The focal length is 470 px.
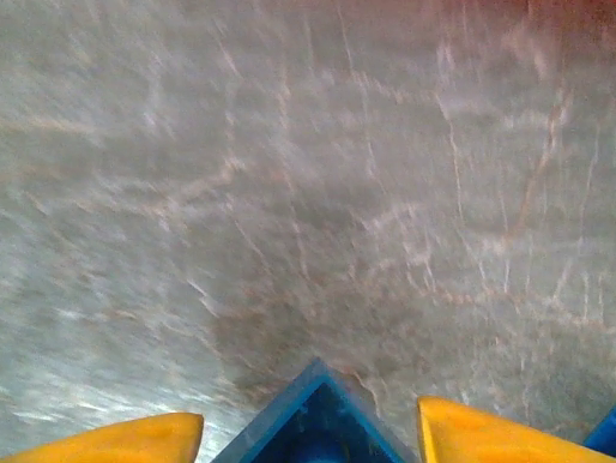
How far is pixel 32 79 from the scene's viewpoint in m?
0.128

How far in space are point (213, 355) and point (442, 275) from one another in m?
0.067

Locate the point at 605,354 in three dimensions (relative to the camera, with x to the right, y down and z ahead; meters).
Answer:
(0.082, 0.034, 0.127)

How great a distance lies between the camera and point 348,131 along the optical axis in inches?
4.98

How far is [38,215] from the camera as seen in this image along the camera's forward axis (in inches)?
5.06

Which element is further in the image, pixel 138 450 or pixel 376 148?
pixel 376 148

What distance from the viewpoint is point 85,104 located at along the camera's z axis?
128 mm

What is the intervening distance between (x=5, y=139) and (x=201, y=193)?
5.6 cm

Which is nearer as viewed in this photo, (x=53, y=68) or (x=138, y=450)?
(x=138, y=450)

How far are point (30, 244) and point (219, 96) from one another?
6.6 cm

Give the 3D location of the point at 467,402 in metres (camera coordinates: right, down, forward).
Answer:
(0.044, 0.047, 0.128)

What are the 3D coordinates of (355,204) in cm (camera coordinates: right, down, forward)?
(1.3, -0.7, 12.7)

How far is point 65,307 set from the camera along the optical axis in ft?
0.423

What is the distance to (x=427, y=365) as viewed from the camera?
128 millimetres

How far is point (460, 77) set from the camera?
0.126 m

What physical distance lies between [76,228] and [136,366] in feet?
0.137

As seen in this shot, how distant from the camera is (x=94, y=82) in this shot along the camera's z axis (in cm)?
12.7

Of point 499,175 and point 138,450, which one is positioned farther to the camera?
point 499,175

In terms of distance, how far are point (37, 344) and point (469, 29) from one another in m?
0.146

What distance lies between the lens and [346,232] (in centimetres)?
12.7
